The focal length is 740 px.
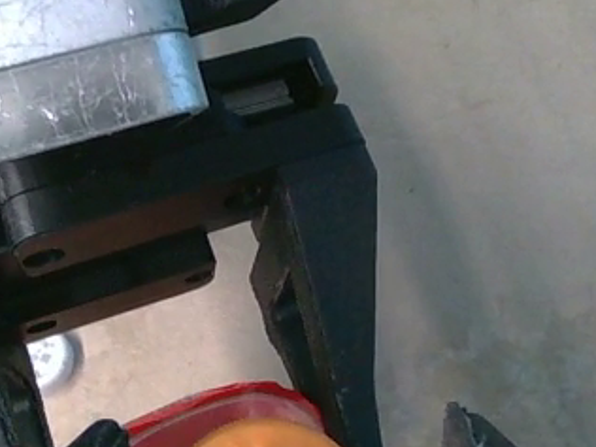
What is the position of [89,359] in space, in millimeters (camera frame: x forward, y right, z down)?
(322, -91, 59)

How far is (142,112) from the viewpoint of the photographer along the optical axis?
0.08m

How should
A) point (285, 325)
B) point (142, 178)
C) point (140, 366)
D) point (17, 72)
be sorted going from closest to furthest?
point (17, 72) < point (142, 178) < point (285, 325) < point (140, 366)

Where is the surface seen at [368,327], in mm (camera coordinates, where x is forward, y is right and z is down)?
(145, 14, 20)

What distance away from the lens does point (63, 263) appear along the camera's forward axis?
145 millimetres

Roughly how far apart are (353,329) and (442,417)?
202 millimetres

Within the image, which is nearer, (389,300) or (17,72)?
(17,72)

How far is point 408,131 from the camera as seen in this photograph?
39.0cm

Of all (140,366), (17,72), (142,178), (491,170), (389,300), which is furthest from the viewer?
(491,170)

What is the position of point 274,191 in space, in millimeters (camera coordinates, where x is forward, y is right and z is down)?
(147, -5, -6)

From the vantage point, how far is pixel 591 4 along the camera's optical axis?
1.441 ft

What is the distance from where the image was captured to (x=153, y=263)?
178mm

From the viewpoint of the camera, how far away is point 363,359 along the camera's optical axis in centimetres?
14.4

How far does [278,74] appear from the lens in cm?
15.4

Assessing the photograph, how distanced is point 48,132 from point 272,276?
9.5 centimetres

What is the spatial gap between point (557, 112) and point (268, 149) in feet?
0.99

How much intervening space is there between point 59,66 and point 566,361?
1.040 feet

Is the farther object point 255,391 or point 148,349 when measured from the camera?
point 148,349

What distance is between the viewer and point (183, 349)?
329 mm

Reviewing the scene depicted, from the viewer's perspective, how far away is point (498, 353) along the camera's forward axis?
343mm

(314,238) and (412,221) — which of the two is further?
(412,221)

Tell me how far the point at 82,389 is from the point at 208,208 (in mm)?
196

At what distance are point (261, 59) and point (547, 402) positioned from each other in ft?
0.81
